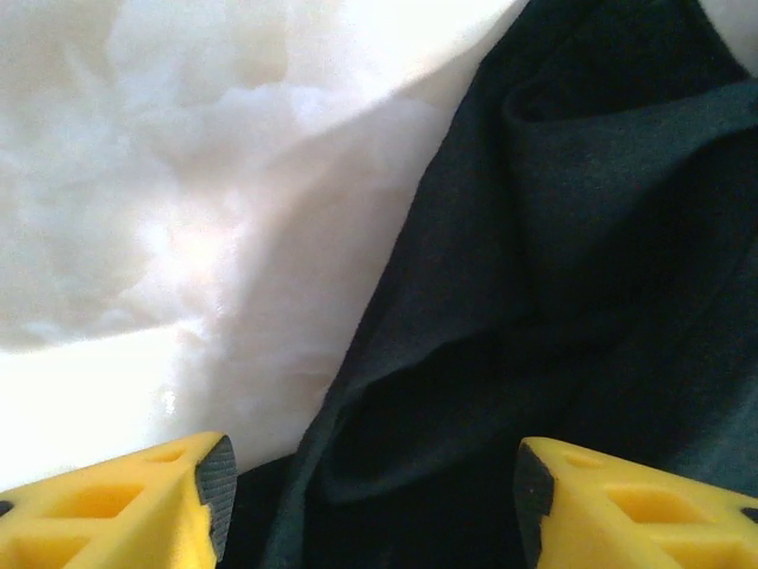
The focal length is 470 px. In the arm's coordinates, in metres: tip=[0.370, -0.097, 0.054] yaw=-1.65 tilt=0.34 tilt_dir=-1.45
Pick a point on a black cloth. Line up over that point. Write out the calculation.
Black cloth: pixel (566, 295)
Where the gripper would land: (337, 380)
Gap right in the image ≈ 0.056 m
Gap up in the image ≈ 0.022 m
Image right, in the arm's axes = (cos(yaw), sin(yaw)) = (cos(-1.65), sin(-1.65)) = (-0.079, -0.997)
Image up, in the arm's axes = (-sin(yaw), cos(yaw)) = (0.997, -0.079)
Move = gap right × image right + gap up × image up = 0.056 × (-0.079, -0.997) + 0.022 × (0.997, -0.079) = (0.018, -0.058) m
Goal = tip + move = (0.370, -0.097) + (0.018, -0.058) = (0.388, -0.155) m
Length of the move = √(0.018² + (-0.058)²) = 0.061 m
Lined up before the move (within 0.02 m)? 0.061 ≥ 0.02, so no
